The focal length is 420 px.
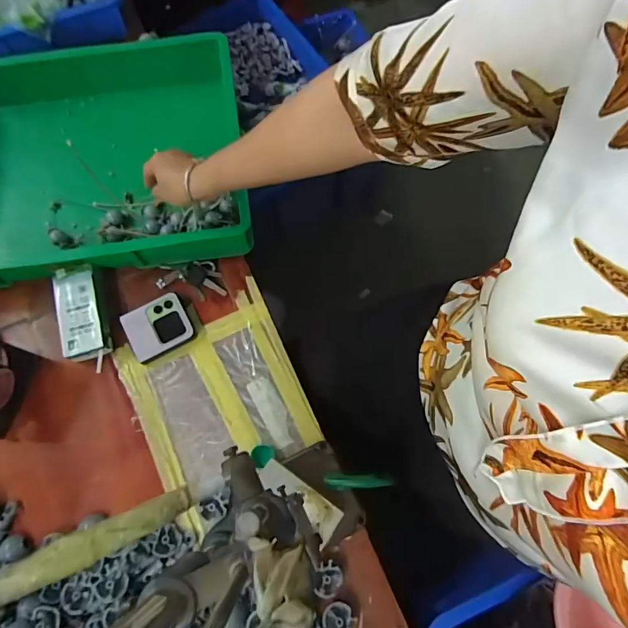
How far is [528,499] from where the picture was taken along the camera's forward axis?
0.904 feet

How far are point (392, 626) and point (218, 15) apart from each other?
1435mm

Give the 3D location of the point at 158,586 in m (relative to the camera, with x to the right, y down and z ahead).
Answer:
(-0.120, 0.211, 0.321)

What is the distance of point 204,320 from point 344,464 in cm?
30.6

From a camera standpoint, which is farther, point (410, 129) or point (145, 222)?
point (145, 222)

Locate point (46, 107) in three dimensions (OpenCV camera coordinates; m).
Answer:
(-0.479, -0.369, 0.748)

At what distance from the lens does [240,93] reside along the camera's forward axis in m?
1.152

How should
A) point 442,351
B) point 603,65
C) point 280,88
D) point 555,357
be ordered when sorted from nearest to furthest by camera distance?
1. point 603,65
2. point 555,357
3. point 442,351
4. point 280,88

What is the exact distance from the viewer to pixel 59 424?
23.06 inches

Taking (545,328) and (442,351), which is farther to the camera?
(442,351)

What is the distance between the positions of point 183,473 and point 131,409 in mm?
120

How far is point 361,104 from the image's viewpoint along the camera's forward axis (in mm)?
323

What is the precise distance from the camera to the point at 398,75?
0.279 metres

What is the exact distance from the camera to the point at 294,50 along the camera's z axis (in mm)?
1144

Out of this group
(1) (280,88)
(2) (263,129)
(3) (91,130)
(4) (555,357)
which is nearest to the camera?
(4) (555,357)

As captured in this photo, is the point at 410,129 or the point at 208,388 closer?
the point at 410,129

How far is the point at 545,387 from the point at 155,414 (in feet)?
1.667

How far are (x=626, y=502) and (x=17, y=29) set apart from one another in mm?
1030

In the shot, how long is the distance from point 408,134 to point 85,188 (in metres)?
0.605

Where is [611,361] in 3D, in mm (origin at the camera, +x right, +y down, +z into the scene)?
(137, 22, 197)

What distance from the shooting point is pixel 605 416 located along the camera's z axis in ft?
0.659

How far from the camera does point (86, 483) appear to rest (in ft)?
1.842

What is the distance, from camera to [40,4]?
0.743m
